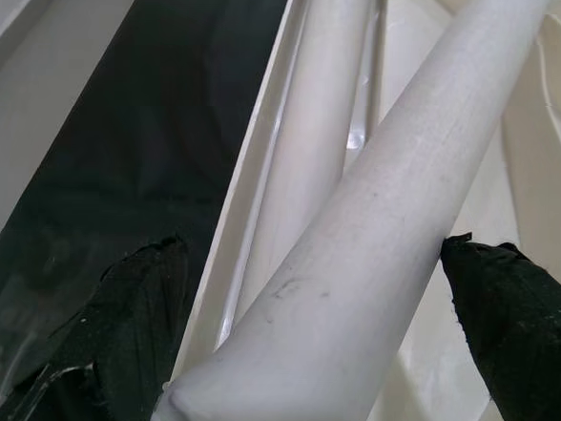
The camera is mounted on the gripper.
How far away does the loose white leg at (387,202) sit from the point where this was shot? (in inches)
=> 3.9 inches
